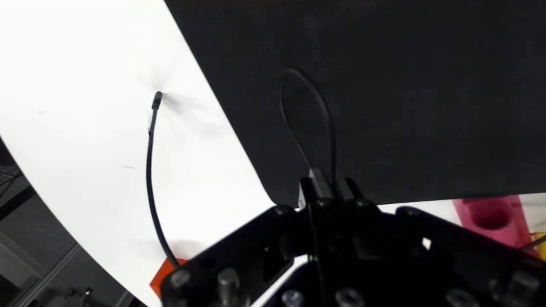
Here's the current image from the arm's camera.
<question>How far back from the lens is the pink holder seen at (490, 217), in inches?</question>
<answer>Approx. 10.0 inches.</answer>
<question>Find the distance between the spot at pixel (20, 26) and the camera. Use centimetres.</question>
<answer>Approx. 29.1 centimetres.</answer>
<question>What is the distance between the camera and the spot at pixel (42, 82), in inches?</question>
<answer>Approx. 13.0 inches.</answer>
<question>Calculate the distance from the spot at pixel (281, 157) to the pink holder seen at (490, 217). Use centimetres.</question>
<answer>Approx. 18.1 centimetres.</answer>
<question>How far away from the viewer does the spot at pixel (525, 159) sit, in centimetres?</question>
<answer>Approx. 22.7 centimetres.</answer>
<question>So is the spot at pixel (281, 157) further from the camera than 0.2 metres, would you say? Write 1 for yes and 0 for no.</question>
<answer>1</answer>
